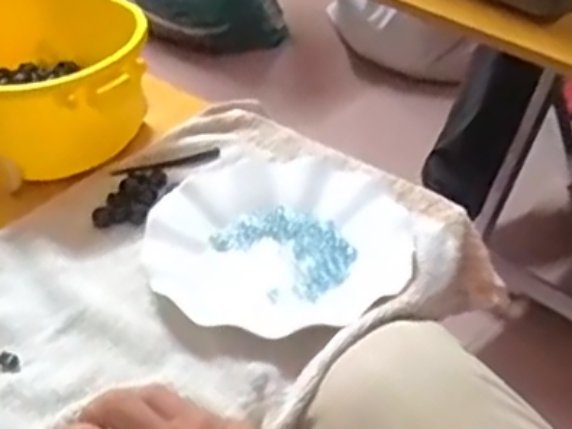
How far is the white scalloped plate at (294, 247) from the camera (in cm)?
63.2
